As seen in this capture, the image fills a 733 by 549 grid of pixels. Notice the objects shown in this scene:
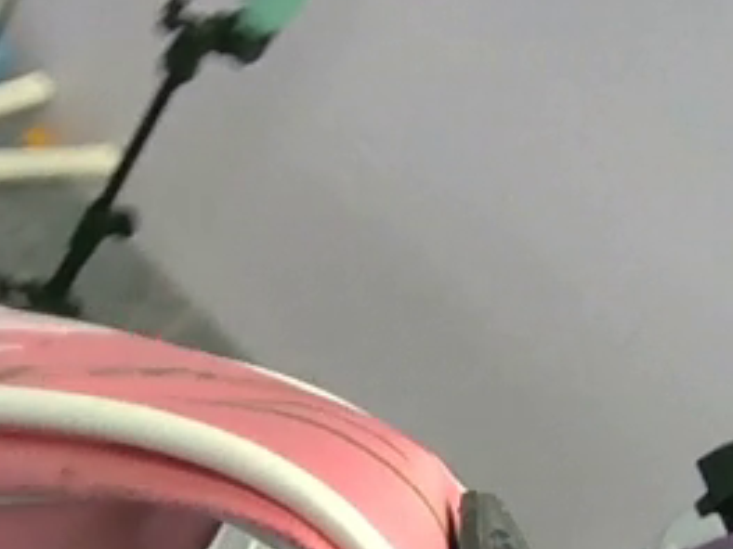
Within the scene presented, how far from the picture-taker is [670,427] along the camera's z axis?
0.90 meters

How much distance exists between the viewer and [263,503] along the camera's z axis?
0.325 feet

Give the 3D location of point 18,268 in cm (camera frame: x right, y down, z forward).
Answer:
(-27.0, -0.3, 95.9)

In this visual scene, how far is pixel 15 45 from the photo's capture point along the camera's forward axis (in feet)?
3.71

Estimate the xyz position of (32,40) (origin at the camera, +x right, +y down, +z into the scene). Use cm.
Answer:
(-29.9, -20.9, 112.0)

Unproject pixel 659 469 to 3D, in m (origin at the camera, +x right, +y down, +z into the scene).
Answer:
(0.228, 0.152, 0.917)

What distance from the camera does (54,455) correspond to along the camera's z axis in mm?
105

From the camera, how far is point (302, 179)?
1.01 meters

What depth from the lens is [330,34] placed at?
3.162 feet

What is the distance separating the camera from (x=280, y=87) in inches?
39.43

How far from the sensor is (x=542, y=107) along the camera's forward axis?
2.921 feet

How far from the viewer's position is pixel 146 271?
41.50 inches
